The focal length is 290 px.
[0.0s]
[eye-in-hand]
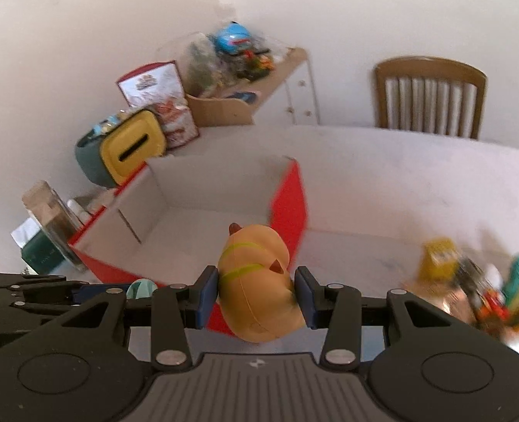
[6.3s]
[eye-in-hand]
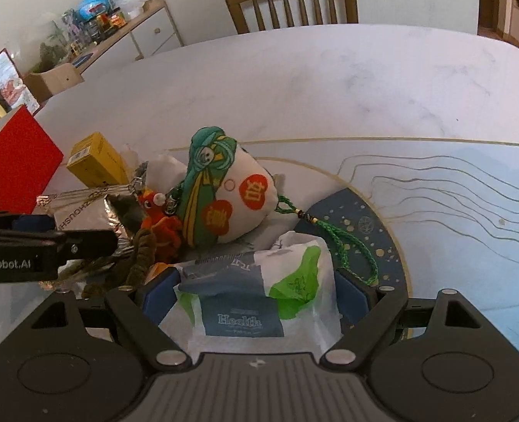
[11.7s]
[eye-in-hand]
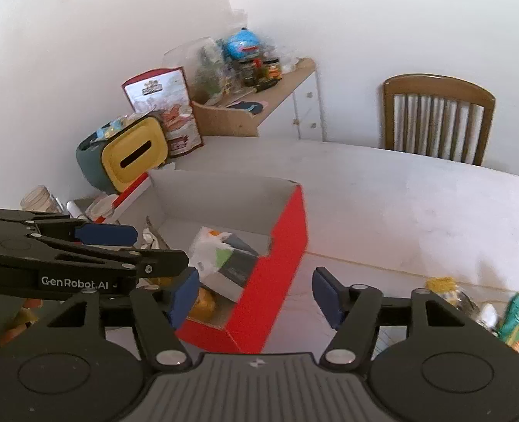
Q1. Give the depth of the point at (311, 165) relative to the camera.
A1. approximately 581 millimeters

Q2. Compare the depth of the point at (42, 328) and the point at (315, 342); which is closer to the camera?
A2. the point at (42, 328)

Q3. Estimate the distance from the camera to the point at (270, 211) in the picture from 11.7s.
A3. approximately 411 millimeters

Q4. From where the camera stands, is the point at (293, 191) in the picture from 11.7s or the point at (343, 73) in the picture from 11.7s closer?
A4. the point at (293, 191) in the picture from 11.7s

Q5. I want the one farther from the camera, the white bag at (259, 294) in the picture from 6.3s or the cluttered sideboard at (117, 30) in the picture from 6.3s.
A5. the cluttered sideboard

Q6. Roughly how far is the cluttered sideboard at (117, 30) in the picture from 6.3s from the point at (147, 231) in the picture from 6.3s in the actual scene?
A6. approximately 999 millimeters

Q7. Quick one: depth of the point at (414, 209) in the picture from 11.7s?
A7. approximately 430 millimeters

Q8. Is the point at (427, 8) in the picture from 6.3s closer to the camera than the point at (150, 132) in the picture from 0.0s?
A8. no

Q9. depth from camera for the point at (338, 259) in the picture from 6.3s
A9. approximately 175 millimeters

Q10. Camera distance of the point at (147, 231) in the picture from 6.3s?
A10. approximately 182 millimeters

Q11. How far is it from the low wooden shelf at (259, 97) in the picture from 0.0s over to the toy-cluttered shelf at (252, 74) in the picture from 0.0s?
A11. approximately 199 millimeters

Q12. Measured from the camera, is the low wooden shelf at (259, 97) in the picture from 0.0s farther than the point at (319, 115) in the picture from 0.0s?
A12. no

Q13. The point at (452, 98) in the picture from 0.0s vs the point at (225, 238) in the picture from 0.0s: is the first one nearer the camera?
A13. no

